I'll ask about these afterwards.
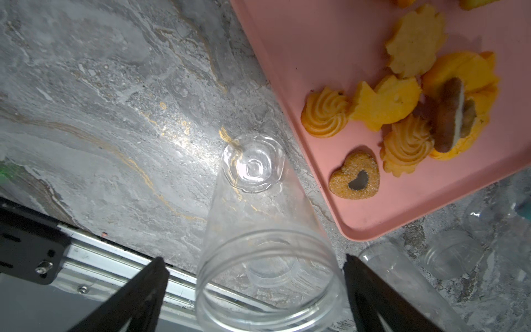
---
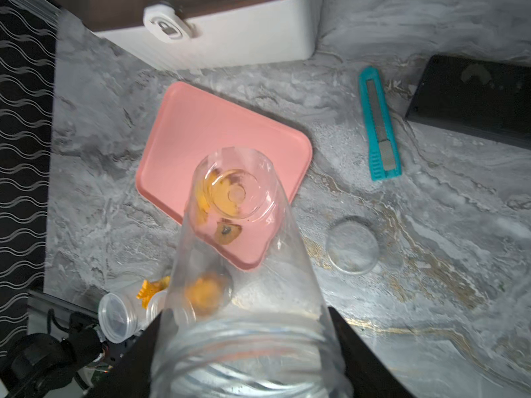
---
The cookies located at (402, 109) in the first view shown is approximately 3.2 cm in width.
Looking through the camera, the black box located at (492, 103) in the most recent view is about 23.7 cm away.
